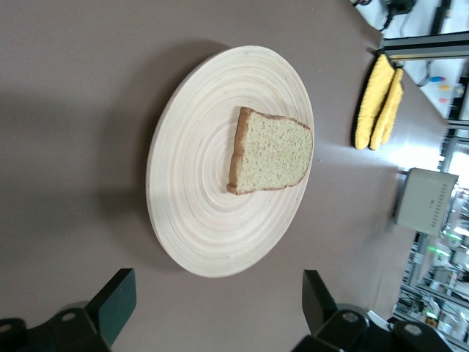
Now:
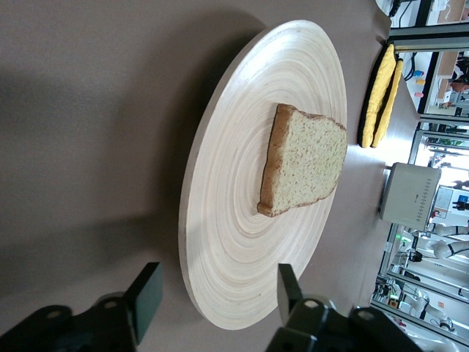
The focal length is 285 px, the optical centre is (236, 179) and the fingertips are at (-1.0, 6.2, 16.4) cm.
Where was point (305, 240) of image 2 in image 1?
[277, 221]
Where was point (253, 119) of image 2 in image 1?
[217, 118]
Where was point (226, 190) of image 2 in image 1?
[194, 169]
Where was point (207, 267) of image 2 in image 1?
[175, 224]
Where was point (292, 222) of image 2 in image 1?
[264, 204]
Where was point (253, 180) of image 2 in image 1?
[221, 165]
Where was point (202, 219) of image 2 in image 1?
[169, 188]
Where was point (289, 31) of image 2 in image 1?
[238, 54]
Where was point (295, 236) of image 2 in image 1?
[267, 217]
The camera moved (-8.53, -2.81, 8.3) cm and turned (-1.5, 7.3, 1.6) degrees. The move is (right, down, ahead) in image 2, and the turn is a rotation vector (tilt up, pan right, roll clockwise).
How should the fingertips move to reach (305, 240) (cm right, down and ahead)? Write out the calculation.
In image 1: (277, 221)
Lens distortion: small
With the camera's turn undone = (277, 221) rotated by (1.5, -7.3, -1.6) degrees = (241, 212)
Shift in x = 241 - 305 = -64 px
Pixels from centre = 241 - 236 = 5 px
Depth = (focal length * move right - pixels from centre * move ahead) / shift = (285 * (-8.53) - 5 * 8.3) / (-64) = (-2431.05 - 41.5) / (-64) = -2472.55 / (-64) = 38.6 cm
Right of the camera = (x - centre x) * depth / focal length = (305 - 236) * 38.6 / 285 = 9.3 cm
Down from the camera = (y - centre y) * depth / focal length = (240 - 179) * 38.6 / 285 = 8.3 cm
Offset = (right, down, depth) - fingertips = (9.3, 8.3, 38.6) - (-1.0, 6.2, 16.4) = (10.3, 2.1, 22.2) cm
Between the fingers? no
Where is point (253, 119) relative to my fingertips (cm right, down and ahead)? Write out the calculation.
In image 1: (217, 118)
Lens distortion: small
With the camera's turn undone = (217, 118) rotated by (1.5, -7.3, -1.6) degrees = (178, 110)
Shift in x = 178 - 253 = -75 px
Pixels from centre = 178 - 236 = -58 px
Depth = (focal length * move right - pixels from centre * move ahead) / shift = (285 * (-8.53) - (-58) * 8.3) / (-75) = (-2431.05 - (-481.4)) / (-75) = -1949.65 / (-75) = 26.0 cm
Right of the camera = (x - centre x) * depth / focal length = (253 - 236) * 26.0 / 285 = 1.6 cm
Down from the camera = (y - centre y) * depth / focal length = (119 - 179) * 26.0 / 285 = -5.5 cm
Offset = (right, down, depth) - fingertips = (1.6, -5.5, 26.0) - (-1.0, 6.2, 16.4) = (2.6, -11.7, 9.6) cm
Between the fingers? no
